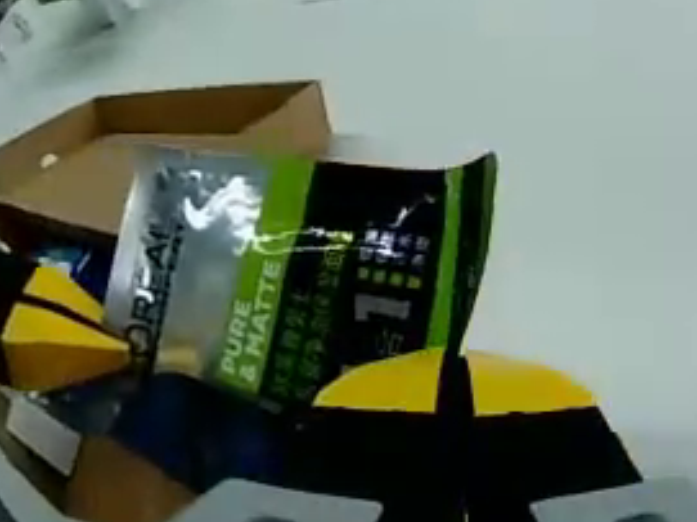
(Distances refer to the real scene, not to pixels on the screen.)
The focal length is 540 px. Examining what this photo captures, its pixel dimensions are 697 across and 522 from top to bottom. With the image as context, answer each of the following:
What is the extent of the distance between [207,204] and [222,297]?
3.3cm

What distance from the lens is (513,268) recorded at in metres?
0.27

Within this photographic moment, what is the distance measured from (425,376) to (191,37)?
59.9cm

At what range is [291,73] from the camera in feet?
1.49

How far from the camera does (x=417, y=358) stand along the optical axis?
0.12 meters

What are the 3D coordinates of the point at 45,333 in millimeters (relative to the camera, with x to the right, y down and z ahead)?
(-107, 32, 171)

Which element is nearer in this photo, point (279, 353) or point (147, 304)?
point (279, 353)

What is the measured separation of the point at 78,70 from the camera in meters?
0.74

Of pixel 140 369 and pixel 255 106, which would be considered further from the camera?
pixel 255 106

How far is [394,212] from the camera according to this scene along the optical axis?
15.0 centimetres

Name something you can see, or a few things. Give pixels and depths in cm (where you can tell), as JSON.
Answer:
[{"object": "box", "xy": [153, 147]}, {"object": "pouch", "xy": [299, 286], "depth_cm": 15.9}]

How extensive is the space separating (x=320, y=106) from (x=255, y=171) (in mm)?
193

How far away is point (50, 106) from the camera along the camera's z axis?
28.79 inches

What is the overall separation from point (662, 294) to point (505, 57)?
203 millimetres

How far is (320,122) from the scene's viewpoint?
35.8 centimetres

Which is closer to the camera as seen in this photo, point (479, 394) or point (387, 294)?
point (479, 394)

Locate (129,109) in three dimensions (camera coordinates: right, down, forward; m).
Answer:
(-0.216, -0.132, 0.481)

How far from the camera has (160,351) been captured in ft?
0.60
